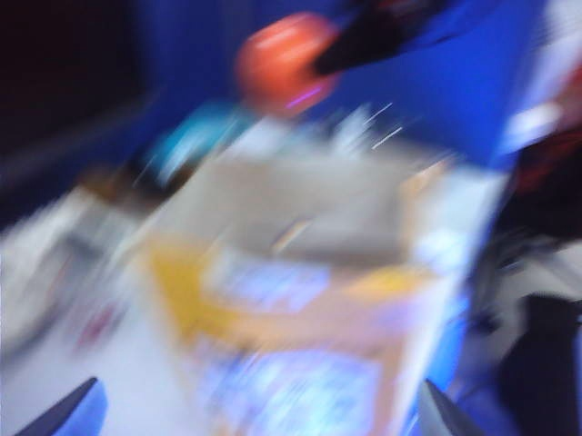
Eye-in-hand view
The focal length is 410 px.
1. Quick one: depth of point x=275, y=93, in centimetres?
34.4 centimetres
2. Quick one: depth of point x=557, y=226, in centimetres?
119.6 centimetres
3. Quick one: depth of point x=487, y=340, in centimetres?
151.5 centimetres
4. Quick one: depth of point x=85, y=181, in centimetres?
63.5 centimetres
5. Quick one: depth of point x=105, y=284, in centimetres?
54.1 centimetres
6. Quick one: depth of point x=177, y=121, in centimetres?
84.8 centimetres
